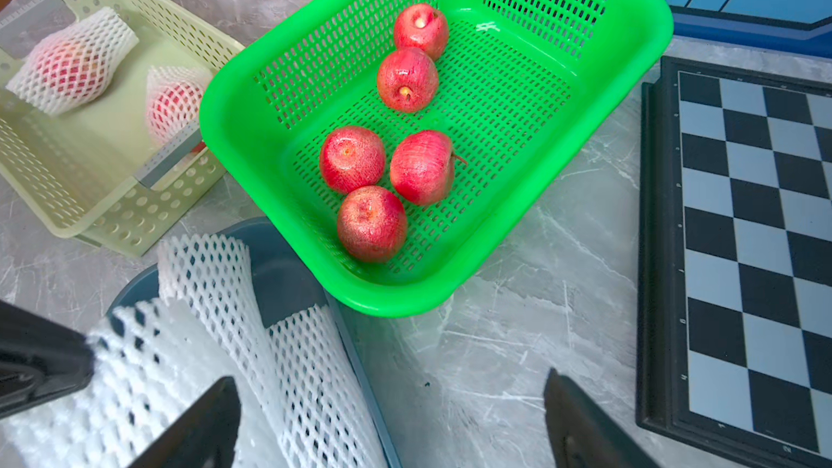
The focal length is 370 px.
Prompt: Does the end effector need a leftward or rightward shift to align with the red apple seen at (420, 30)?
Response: right

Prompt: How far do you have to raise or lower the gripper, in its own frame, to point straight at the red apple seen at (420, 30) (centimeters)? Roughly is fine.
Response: up by 5

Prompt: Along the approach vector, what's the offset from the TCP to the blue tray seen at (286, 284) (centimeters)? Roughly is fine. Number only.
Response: 20

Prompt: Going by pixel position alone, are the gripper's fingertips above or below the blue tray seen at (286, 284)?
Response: below

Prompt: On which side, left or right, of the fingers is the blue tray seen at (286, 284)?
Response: left

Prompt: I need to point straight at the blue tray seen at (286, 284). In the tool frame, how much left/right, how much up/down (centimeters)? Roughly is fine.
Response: left by 10 / down by 13

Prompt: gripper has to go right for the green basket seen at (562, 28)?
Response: yes

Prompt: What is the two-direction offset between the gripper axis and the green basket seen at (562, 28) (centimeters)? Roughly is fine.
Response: right by 18 / up by 5

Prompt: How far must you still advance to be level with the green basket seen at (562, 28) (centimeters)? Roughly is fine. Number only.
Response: 37

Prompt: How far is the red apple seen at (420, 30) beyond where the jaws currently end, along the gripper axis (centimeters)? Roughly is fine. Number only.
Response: 35

